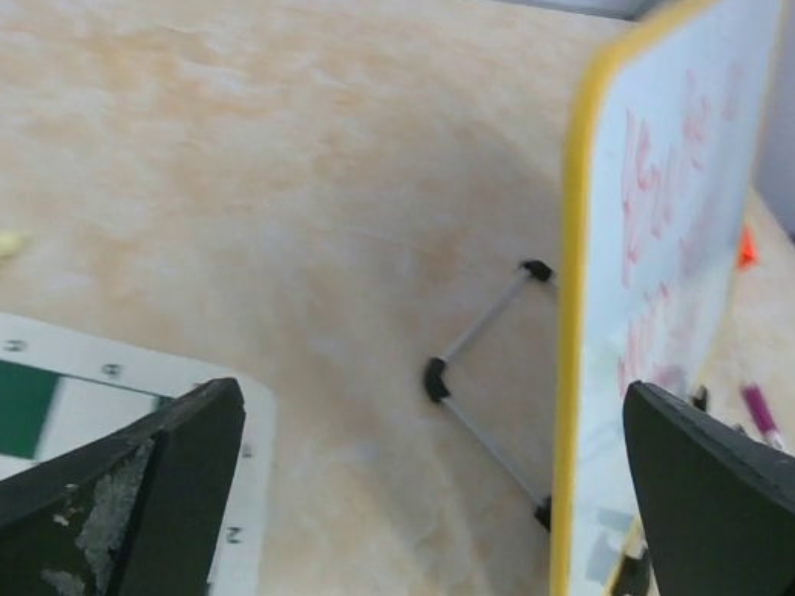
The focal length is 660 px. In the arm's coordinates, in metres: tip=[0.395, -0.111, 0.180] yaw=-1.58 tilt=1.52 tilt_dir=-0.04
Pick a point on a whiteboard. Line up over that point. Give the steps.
Whiteboard: at (667, 123)
Going straight down, the gripper lands at: (220, 576)
Gap right in the image ≈ 0.069 m
Gap up in the image ≈ 0.105 m
Image right, in the arm's axes = (cos(yaw), sin(yaw)) = (cos(-1.58), sin(-1.58)) = (-0.009, -1.000)
Image up, in the arm's axes = (-sin(yaw), cos(yaw)) = (1.000, -0.009)
Move = gap right · image right + gap up · image up = 0.069 · (-0.009, -1.000) + 0.105 · (1.000, -0.009) = (0.104, -0.070) m
Goal = tip + move = (0.395, -0.111) + (0.104, -0.070) = (0.499, -0.181) m
Distance to move = √(0.104² + (-0.070)²) = 0.125 m
Lined up before the move (within 0.02 m)? 0.125 ≥ 0.02, so no
